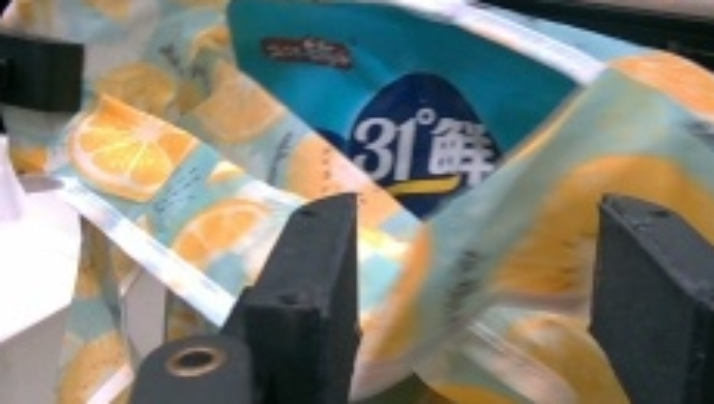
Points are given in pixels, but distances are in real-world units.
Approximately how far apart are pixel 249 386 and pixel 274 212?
0.402 ft

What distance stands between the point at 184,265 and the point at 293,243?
0.100 meters

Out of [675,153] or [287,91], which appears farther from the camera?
[287,91]

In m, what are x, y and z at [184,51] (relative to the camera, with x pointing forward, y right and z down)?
(0.263, -0.064, -0.057)

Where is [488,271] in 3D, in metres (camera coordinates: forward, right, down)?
(0.115, 0.023, 0.012)

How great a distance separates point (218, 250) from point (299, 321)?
113mm

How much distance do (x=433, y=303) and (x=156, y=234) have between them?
10.6 centimetres

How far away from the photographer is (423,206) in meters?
0.259

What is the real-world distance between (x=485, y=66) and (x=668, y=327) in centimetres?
16.8

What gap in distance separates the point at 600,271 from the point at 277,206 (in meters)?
0.108

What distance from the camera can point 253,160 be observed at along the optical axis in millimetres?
236

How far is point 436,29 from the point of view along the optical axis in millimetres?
237

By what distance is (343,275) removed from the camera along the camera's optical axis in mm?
85

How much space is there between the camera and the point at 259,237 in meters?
0.179

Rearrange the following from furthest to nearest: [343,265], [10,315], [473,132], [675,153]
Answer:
[10,315]
[473,132]
[675,153]
[343,265]

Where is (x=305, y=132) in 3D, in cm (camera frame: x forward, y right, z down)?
(23.0, -1.7, -2.3)

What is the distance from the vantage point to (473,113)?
24.3 centimetres

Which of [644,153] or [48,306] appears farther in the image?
[48,306]

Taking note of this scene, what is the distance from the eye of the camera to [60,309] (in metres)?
0.386

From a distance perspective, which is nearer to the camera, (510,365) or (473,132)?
(510,365)

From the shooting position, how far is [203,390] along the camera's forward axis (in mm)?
64

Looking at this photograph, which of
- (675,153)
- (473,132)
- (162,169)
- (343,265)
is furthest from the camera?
(473,132)

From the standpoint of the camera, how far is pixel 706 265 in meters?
0.075
